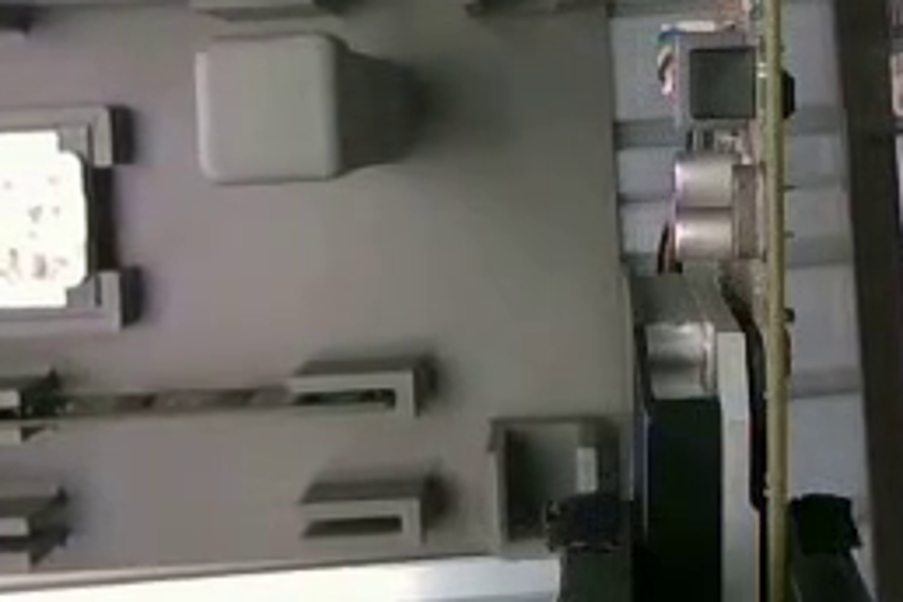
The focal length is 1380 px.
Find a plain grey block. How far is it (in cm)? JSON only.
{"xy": [295, 106], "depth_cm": 26.8}
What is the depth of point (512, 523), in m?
0.378
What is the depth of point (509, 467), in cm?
38.8
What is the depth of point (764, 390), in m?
0.147
